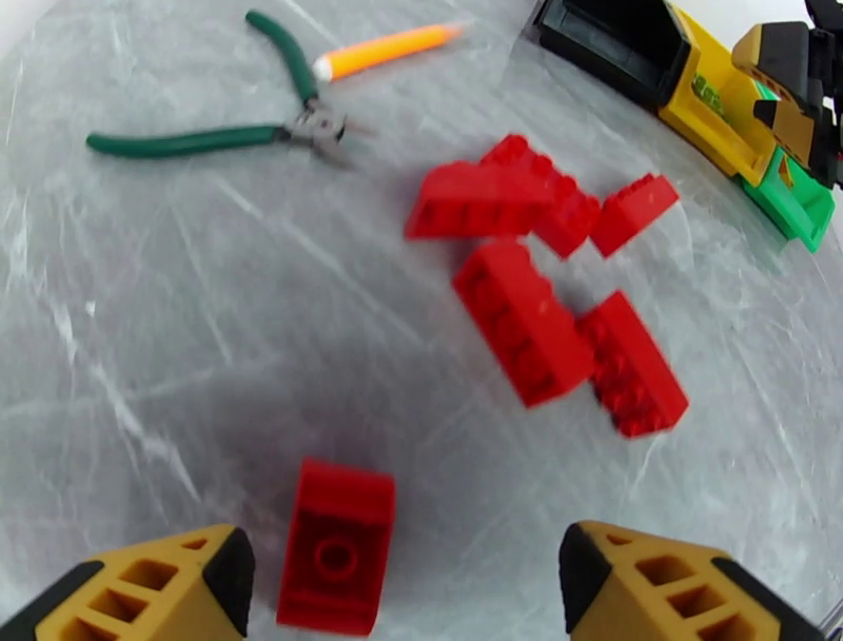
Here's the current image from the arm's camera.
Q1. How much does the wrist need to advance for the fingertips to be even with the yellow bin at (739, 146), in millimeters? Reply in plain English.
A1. Along the tool axis, the yellow bin at (739, 146) sits beyond the tool tip by 254 millimeters.

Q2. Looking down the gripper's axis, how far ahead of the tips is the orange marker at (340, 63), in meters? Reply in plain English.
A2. In the pointing direction, the distance still to close between the jaws and the orange marker at (340, 63) is 0.194 meters.

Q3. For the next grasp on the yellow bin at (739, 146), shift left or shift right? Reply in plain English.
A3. With respect to the fingers, the yellow bin at (739, 146) is located on the right.

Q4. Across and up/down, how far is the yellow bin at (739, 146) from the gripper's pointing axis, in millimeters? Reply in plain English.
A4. Aligning the claw with the yellow bin at (739, 146) in the gripper's own frame takes 285 millimeters right and 102 millimeters up.

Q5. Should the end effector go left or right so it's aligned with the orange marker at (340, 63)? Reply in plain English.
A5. To line up with the orange marker at (340, 63), the gripper must shift left.

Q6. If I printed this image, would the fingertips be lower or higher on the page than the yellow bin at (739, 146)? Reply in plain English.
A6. In the image, the fingertips appear lower than the yellow bin at (739, 146).

